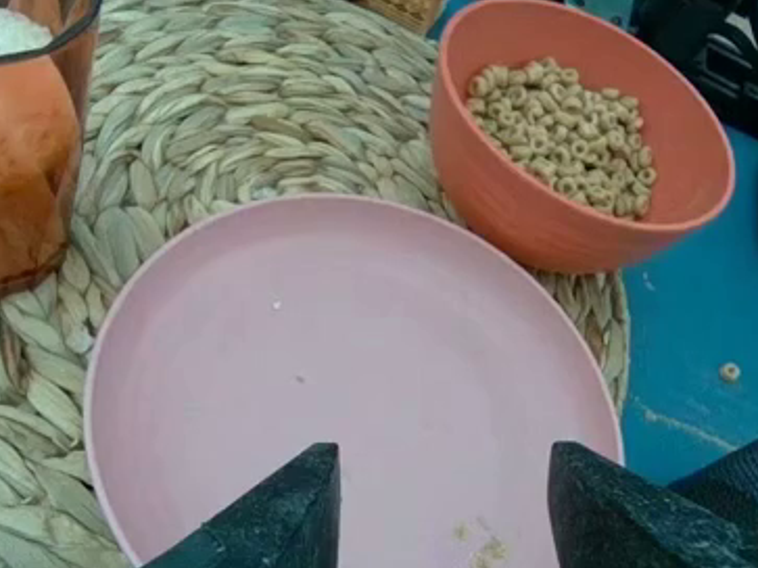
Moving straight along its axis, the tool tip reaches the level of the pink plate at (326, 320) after 0.180 metres.
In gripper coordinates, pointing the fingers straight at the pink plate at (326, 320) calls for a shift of 0.037 metres left and 0.025 metres down.
